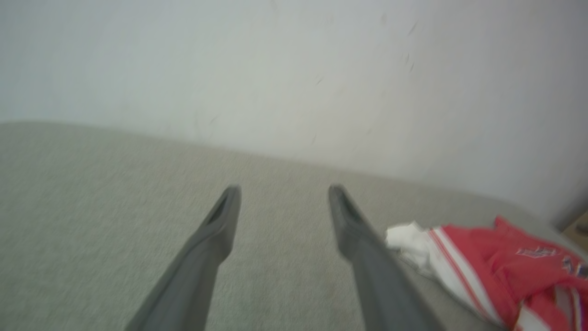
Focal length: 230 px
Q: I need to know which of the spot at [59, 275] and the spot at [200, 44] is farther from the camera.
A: The spot at [200, 44]
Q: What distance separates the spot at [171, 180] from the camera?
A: Roughly 26.3 centimeters
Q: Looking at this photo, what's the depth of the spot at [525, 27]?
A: Roughly 44.1 centimeters
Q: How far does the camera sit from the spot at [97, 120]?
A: Roughly 46.9 centimeters
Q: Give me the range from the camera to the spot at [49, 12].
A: Roughly 36.0 centimeters
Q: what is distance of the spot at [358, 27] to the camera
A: Roughly 41.9 centimeters
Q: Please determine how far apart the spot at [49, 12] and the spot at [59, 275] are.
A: Roughly 47.4 centimeters
